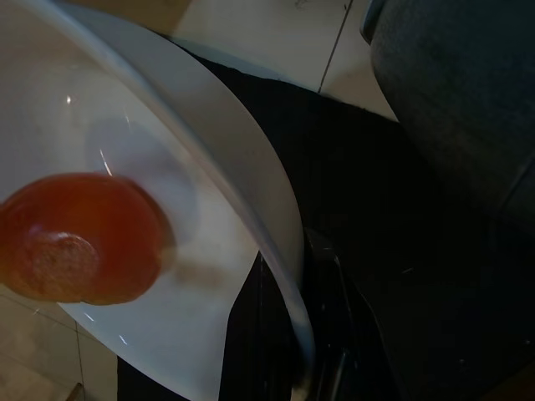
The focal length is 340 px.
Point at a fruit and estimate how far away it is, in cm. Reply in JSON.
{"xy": [82, 236], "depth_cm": 10.9}
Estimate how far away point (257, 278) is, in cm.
7.5
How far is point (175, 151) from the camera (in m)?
0.116
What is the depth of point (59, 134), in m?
0.126
